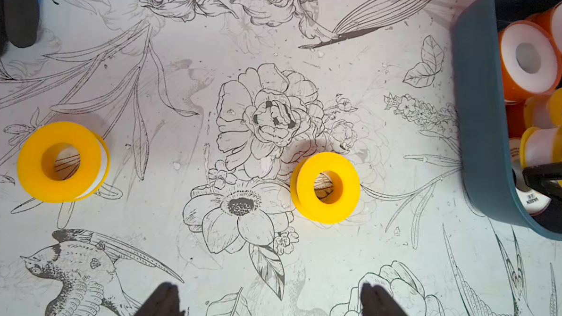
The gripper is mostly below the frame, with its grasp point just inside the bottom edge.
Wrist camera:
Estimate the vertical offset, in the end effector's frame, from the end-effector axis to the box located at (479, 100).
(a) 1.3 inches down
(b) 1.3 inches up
(a)
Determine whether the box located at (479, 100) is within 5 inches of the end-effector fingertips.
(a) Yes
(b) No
(b)
